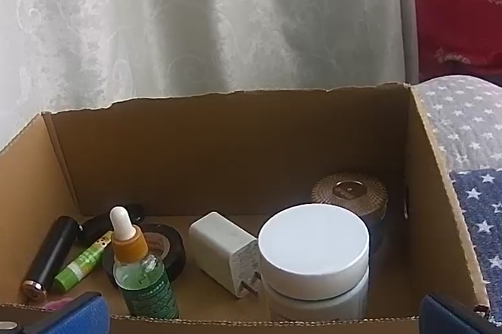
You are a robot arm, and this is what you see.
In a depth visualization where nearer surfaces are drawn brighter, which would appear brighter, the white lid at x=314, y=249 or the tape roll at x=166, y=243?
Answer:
the white lid
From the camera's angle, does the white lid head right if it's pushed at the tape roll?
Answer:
no
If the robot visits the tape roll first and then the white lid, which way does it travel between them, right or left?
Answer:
right
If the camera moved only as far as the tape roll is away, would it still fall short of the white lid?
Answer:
no
